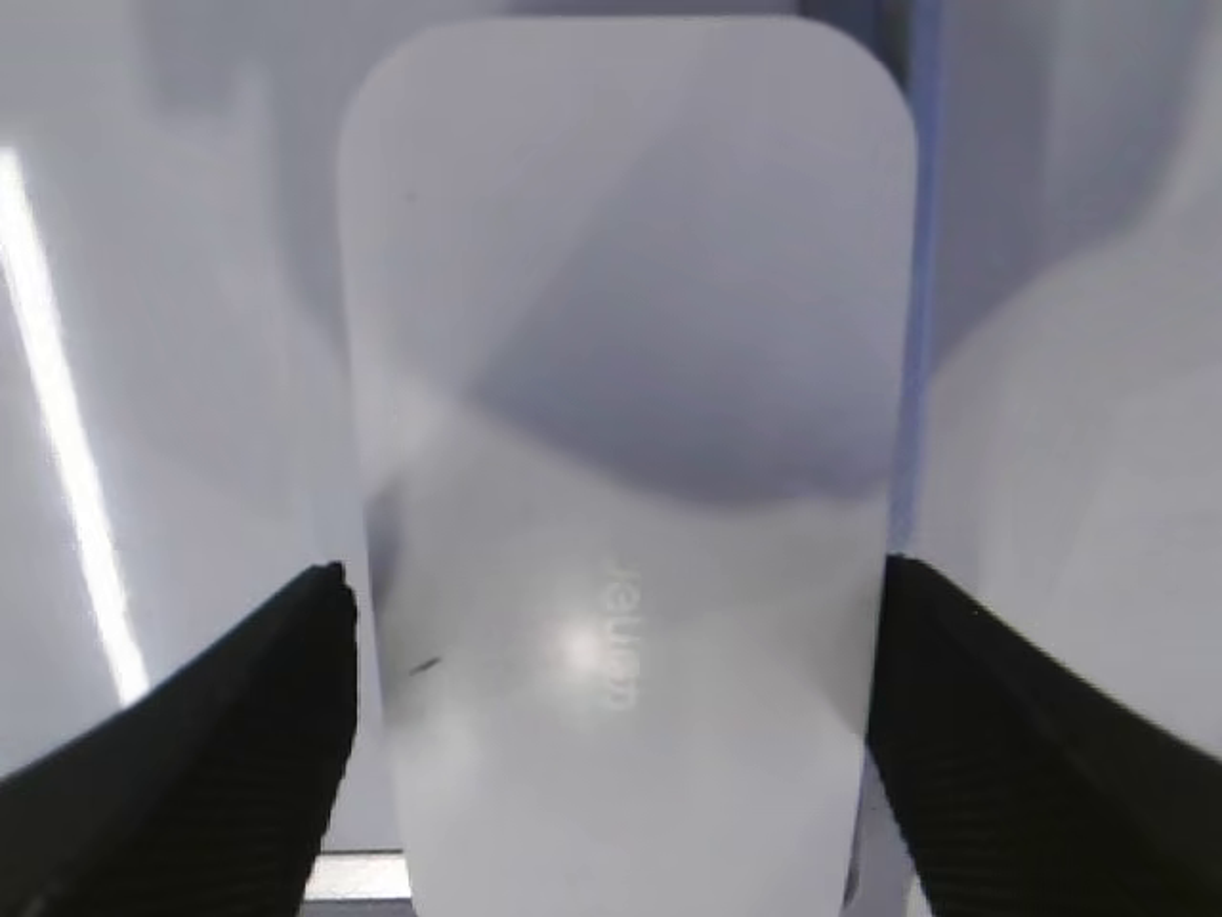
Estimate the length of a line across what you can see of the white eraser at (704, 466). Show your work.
Physical size ≈ 6.0 cm
Opposite edges: (361, 466), (890, 466)
Apparent size = 890 - 361 = 529 px
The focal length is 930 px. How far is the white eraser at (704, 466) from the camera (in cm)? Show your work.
Distance = focal length × physical size / apparent size = 930 × 6.0 / 529 = 10.5 cm
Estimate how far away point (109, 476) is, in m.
0.148
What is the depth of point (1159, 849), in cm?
6.2
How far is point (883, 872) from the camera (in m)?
0.160
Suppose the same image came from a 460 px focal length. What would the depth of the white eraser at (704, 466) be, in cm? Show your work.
Distance = focal length × physical size / apparent size = 460 × 6.0 / 529 = 5.2 cm
